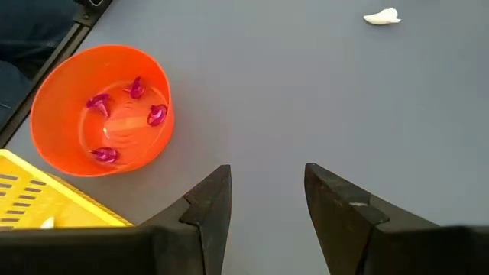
the orange bowl @ (103, 107) offset from gripper (L/R) ... left by 0.150 m
the orange bowl @ (103, 107) distance to camera ... 0.245 m
